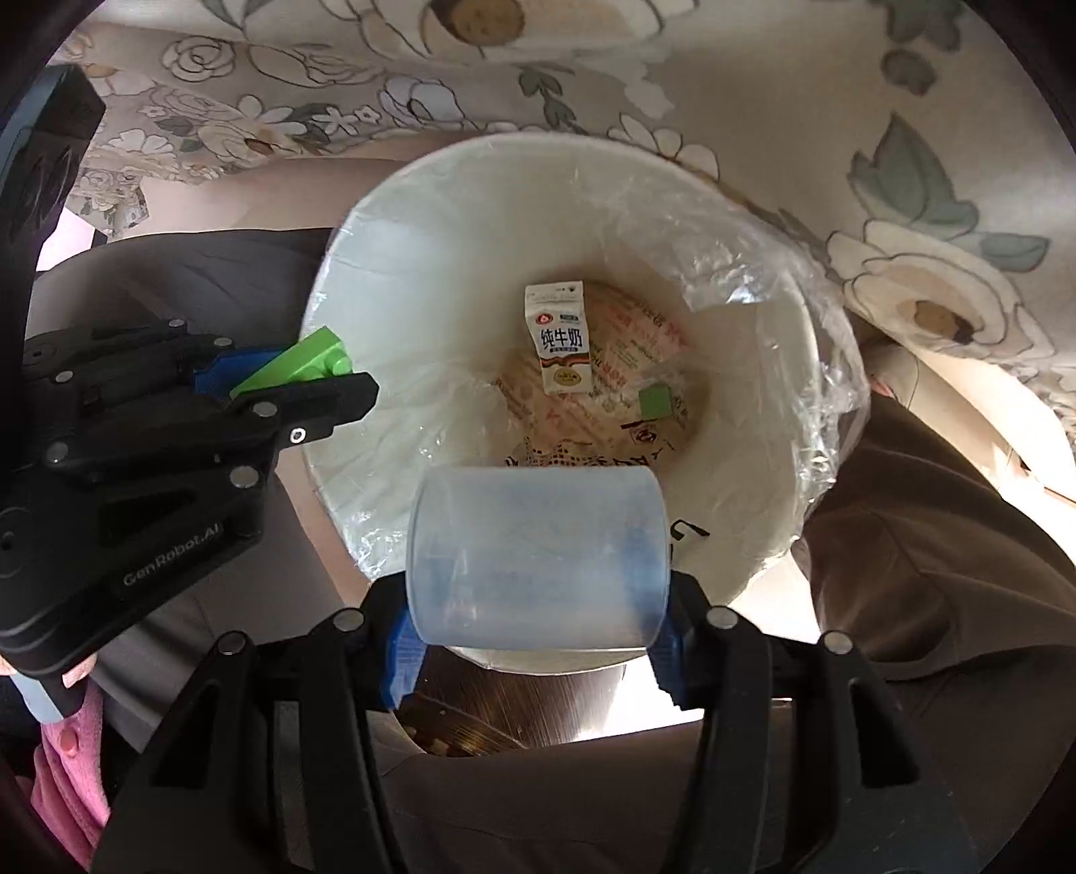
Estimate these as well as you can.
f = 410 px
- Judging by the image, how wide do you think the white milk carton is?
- Roughly 4.6 cm.
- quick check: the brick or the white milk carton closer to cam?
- The brick.
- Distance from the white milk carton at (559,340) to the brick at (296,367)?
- Roughly 25.7 cm.
